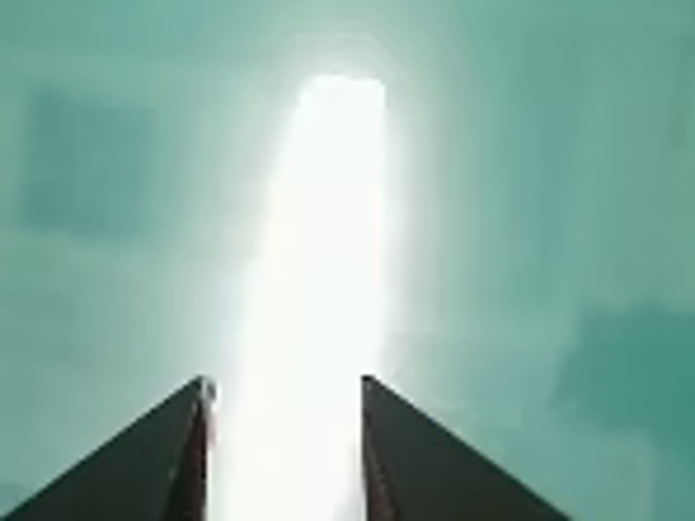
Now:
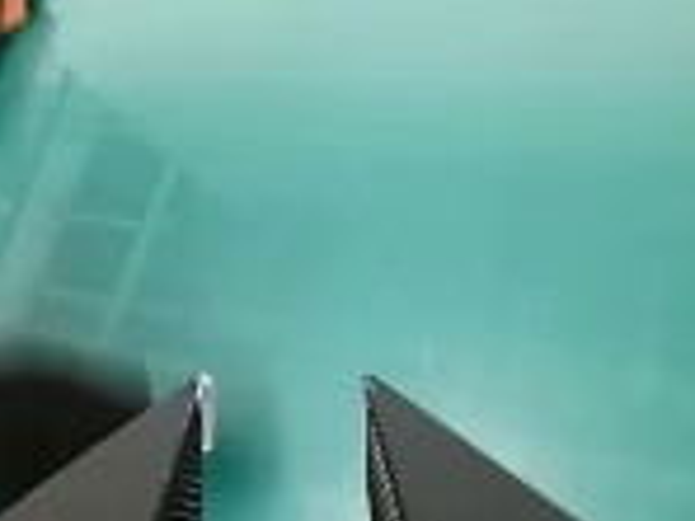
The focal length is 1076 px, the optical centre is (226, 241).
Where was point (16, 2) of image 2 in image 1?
out of view
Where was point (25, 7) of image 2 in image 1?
out of view
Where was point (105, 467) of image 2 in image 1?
on the gripper
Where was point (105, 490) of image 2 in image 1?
on the gripper
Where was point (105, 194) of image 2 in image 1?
out of view
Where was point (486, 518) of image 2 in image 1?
on the gripper
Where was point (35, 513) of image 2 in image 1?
on the gripper
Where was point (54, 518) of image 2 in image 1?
on the gripper
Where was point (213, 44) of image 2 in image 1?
out of view
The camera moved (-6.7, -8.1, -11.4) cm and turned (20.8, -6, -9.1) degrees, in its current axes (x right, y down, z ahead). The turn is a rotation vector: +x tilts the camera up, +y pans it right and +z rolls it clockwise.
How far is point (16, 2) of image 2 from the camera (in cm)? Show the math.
Match in image 1: out of view, so can't triangulate
Depth ≈ 77.8 cm
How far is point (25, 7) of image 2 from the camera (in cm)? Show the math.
Match in image 1: out of view, so can't triangulate
Depth ≈ 78.3 cm
